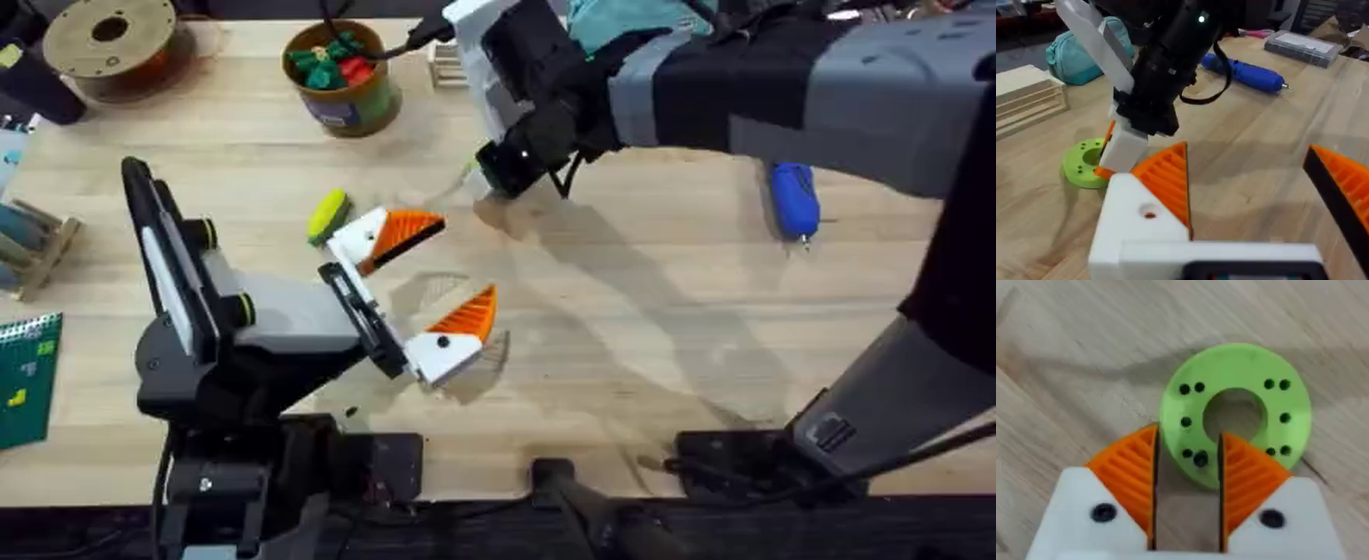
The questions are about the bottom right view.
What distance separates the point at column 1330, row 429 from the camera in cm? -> Around 22.5 centimetres.
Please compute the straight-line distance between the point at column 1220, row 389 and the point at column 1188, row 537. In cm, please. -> Around 10.0 centimetres.
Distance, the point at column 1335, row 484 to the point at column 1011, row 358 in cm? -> Around 22.2 centimetres.
